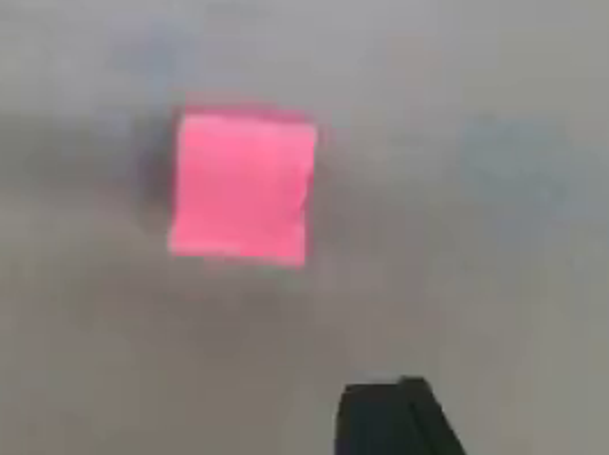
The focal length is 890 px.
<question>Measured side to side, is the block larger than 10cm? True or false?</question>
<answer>False</answer>
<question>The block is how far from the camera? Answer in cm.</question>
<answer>38.8</answer>
